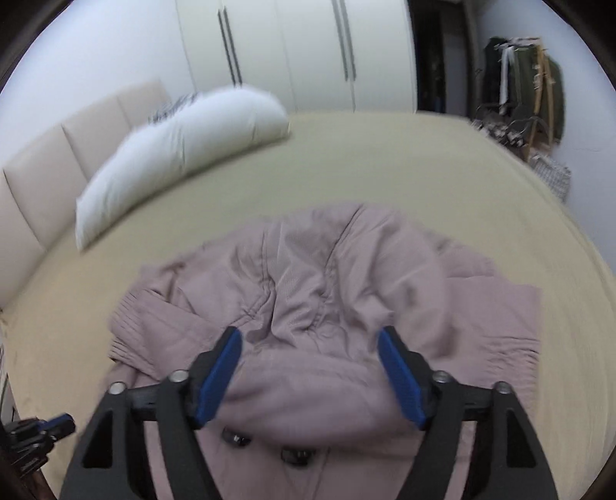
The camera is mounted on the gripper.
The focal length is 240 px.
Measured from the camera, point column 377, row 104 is 1.536 m away.
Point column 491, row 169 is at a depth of 0.468 m.
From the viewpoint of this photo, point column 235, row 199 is 0.487 m away.
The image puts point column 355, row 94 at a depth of 1.523 m.
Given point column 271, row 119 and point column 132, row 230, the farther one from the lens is point column 271, row 119.
